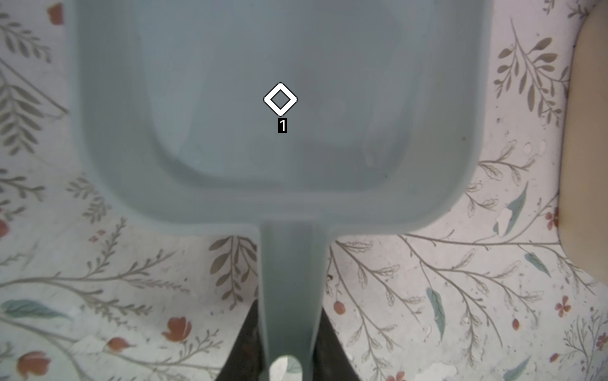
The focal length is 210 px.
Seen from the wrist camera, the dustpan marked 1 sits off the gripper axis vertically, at 0.079m up.
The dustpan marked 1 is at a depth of 0.098m.
